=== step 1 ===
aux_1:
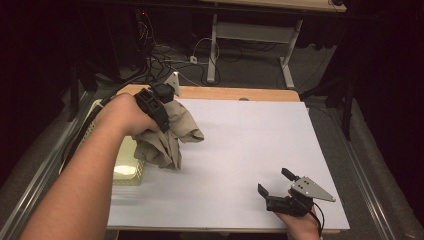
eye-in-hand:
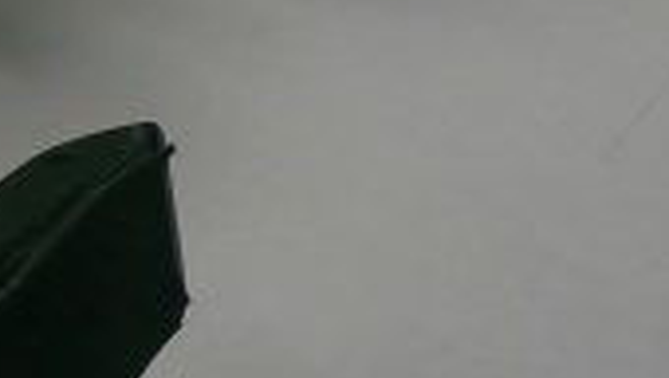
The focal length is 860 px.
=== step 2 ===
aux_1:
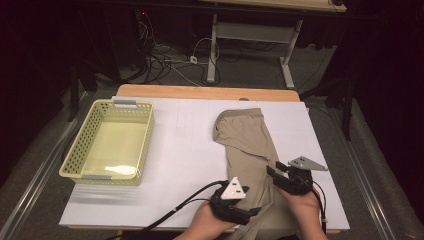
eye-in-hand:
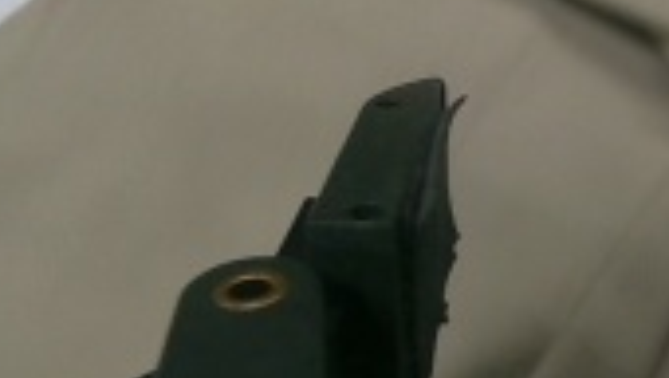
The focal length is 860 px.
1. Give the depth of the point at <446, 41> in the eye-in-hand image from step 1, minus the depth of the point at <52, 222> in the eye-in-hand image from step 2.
98 millimeters.
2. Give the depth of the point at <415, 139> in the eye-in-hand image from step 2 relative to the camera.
91 millimeters.
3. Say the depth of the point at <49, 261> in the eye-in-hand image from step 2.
175 millimeters.
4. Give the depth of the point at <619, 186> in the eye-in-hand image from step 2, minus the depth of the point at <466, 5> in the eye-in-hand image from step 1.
-142 millimeters.
